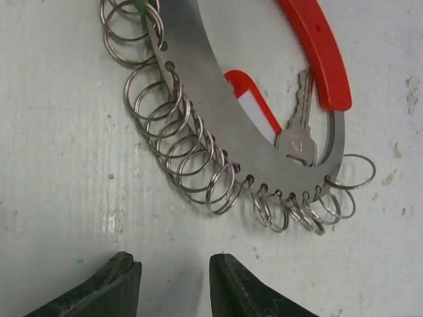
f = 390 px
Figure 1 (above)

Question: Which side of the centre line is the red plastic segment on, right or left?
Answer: right

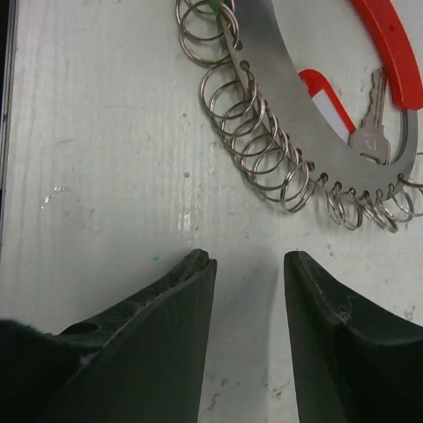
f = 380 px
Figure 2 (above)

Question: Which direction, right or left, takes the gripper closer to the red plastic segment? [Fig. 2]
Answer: right

